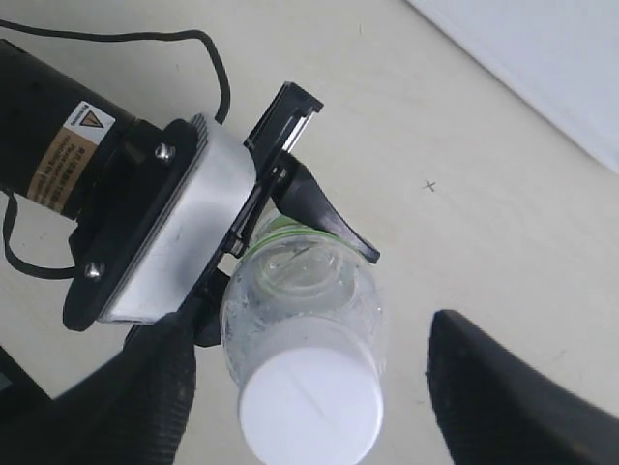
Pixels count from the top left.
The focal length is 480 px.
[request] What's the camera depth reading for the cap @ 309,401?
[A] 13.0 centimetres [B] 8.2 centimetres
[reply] A
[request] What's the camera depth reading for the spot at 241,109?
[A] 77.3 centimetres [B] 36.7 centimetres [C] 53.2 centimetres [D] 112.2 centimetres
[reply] B
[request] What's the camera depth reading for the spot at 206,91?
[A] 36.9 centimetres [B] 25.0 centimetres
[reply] A
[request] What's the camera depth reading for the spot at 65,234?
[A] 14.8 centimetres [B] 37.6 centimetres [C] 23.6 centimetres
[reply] B
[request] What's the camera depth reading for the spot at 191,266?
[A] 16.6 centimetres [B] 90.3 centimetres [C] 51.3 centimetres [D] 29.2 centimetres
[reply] A
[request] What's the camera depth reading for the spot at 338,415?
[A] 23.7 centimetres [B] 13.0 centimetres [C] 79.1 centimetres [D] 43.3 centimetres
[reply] B
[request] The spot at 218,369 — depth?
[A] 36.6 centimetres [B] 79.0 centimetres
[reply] A
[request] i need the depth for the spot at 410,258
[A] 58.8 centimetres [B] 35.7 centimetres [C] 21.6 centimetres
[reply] B
